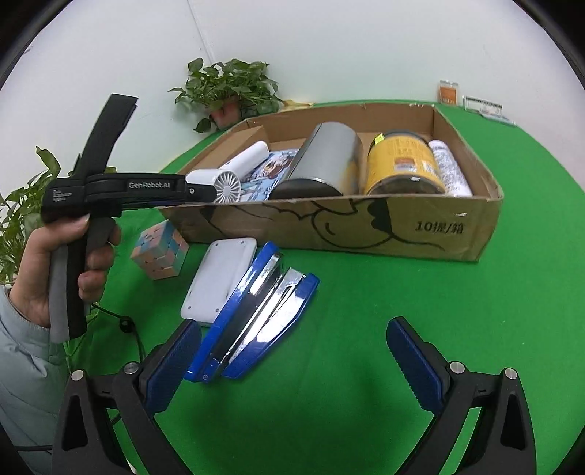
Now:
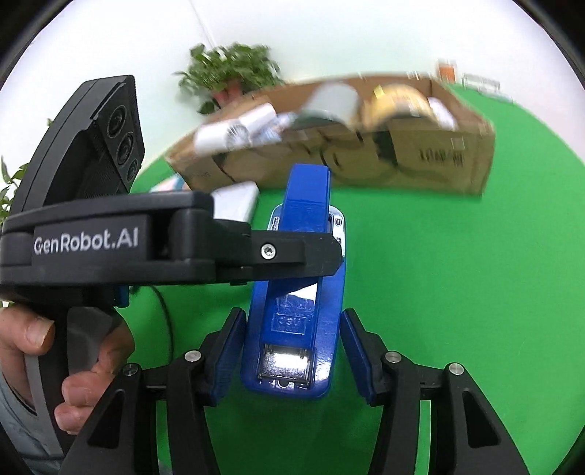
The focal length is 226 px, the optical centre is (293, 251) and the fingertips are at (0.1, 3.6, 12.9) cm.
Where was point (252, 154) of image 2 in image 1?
[238, 212]
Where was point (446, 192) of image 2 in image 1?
[441, 259]
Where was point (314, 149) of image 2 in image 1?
[305, 216]
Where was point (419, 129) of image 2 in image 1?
[419, 197]
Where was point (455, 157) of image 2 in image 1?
[455, 229]
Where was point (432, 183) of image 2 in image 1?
[427, 252]
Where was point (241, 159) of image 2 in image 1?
[229, 216]
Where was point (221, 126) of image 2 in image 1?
[210, 172]
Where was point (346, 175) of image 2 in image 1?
[338, 243]
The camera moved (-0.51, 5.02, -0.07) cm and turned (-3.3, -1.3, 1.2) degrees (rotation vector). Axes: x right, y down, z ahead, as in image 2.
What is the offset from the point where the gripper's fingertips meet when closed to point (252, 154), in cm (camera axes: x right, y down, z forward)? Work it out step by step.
Match in image 1: (238, 212)
Lens distortion: too large to triangulate
Estimated depth ≈ 21.1 cm
Right of the camera ≈ -4.2 cm
Down from the camera ≈ -9.8 cm
Offset = (right, down, depth) − fingertips = (-4.2, -9.8, 21.1) − (0.1, 3.6, 12.9) = (-4.3, -13.4, 8.2) cm
Between the fingers? no
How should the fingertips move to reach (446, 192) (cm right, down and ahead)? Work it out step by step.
Match in image 1: (441, 259)
Lens distortion: too large to triangulate
Estimated depth ≈ 17.2 cm
Right of the camera ≈ 14.5 cm
Down from the camera ≈ -5.6 cm
Offset = (right, down, depth) − fingertips = (14.5, -5.6, 17.2) − (0.1, 3.6, 12.9) = (14.4, -9.2, 4.3) cm
Between the fingers? no
